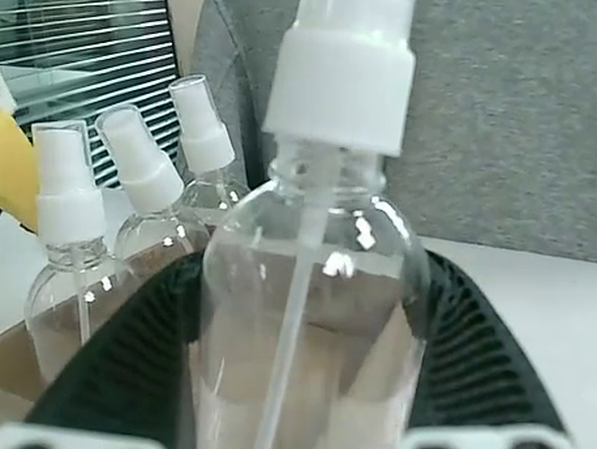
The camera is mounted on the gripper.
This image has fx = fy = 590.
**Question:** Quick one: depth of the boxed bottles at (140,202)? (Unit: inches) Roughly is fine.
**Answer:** 9

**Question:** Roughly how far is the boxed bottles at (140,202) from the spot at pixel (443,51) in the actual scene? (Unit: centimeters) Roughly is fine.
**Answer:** 22

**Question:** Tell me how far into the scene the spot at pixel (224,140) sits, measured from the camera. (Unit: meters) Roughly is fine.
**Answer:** 0.26

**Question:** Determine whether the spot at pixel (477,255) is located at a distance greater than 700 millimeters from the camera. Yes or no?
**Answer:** no

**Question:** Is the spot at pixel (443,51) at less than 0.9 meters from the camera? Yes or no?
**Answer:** yes

